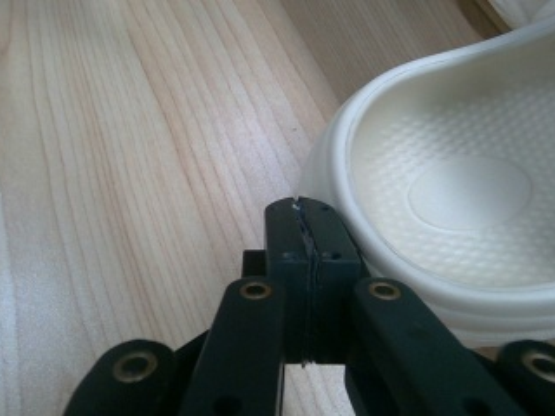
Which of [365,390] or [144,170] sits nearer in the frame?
[365,390]

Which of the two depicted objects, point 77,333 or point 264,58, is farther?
point 264,58

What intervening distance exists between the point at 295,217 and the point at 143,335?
0.07m

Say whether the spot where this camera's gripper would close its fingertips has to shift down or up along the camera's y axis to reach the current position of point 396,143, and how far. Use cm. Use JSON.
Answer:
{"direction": "up", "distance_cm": 3.2}

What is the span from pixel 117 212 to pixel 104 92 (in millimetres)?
56

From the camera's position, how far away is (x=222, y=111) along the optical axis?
0.521ft

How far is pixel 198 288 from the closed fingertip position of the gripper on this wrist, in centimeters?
4.1

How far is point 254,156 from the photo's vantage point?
0.15 metres

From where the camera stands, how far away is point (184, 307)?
0.416ft

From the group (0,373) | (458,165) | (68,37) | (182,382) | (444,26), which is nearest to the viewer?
(182,382)

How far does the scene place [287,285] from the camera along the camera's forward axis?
0.08 meters

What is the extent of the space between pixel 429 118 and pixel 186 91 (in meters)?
0.10

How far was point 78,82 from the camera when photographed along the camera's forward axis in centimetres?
15.7

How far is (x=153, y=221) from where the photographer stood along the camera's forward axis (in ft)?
0.45

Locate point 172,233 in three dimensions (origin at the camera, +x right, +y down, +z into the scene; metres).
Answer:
(-0.038, 0.009, 0.136)

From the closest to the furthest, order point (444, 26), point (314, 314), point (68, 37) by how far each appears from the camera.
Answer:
point (314, 314) → point (68, 37) → point (444, 26)

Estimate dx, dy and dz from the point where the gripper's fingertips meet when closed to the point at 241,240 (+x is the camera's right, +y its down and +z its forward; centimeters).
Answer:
(-1.8, 0.3, 2.5)

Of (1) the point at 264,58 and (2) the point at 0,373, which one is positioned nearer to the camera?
(2) the point at 0,373

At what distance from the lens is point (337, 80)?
171 mm

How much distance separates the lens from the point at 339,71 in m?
0.17

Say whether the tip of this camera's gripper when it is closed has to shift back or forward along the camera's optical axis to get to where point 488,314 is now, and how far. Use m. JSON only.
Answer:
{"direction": "back", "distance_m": 0.027}

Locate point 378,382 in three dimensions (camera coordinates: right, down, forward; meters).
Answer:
(0.018, 0.030, 0.066)

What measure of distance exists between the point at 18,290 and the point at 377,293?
0.12 m

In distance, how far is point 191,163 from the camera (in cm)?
14.8

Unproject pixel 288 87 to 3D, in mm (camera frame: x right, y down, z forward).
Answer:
(5, -53, 167)

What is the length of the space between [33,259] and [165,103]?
0.259ft
